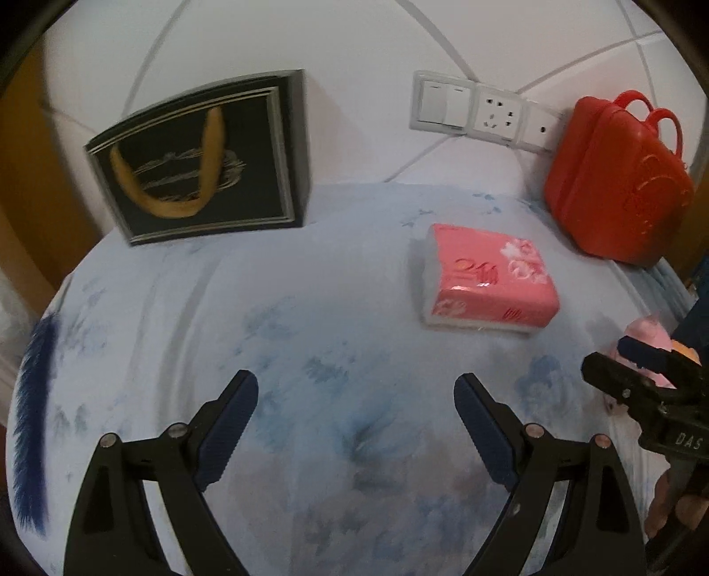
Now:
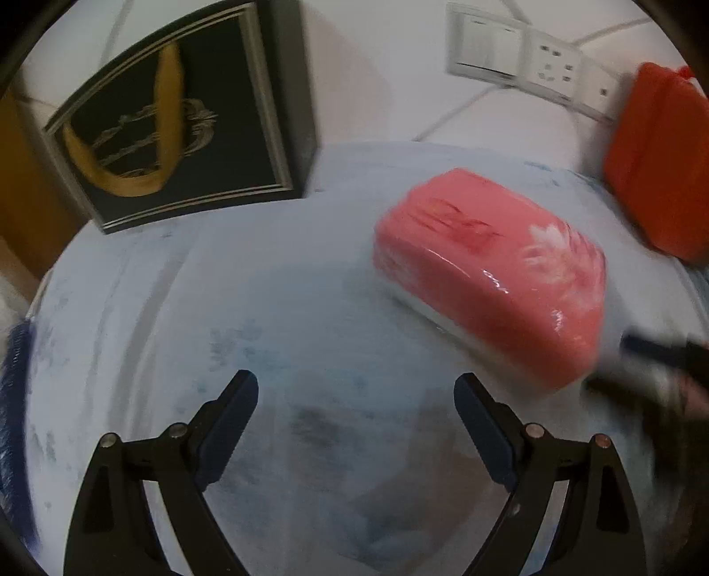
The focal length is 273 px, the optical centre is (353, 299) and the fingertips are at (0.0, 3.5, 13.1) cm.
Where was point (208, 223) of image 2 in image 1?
[230, 243]
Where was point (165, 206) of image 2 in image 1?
[192, 227]
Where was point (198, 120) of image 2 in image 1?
[231, 166]
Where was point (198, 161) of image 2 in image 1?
[224, 195]
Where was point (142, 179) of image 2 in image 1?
[180, 205]
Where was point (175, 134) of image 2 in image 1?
[214, 174]
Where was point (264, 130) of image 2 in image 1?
[278, 179]
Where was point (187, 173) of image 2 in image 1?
[217, 204]
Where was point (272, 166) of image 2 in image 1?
[281, 204]
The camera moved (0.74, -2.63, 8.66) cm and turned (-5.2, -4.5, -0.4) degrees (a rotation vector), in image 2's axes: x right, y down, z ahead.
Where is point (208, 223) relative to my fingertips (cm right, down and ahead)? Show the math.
In image 1: (230, 243)
Lens distortion: too large to triangulate
Depth by eye ≈ 20.8 cm
Right of the camera ≈ -12.7 cm
Down from the camera ≈ -6.7 cm
Offset = (right, down, depth) - fingertips = (-12.7, -6.7, 20.8) - (0.0, 3.5, 13.1) = (-12.7, -10.2, 7.7) cm
Would the fingertips close on that exact spot? no
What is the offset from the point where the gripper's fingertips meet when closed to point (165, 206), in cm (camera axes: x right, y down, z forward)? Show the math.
In image 1: (192, 227)
Lens distortion: too large to triangulate
Depth by eye ≈ 20.5 cm
Right of the camera ≈ -18.1 cm
Down from the camera ≈ -8.9 cm
Offset = (right, down, depth) - fingertips = (-18.1, -8.9, 20.5) - (0.0, 3.5, 13.1) = (-18.1, -12.4, 7.4) cm
Would the fingertips close on that exact spot? no
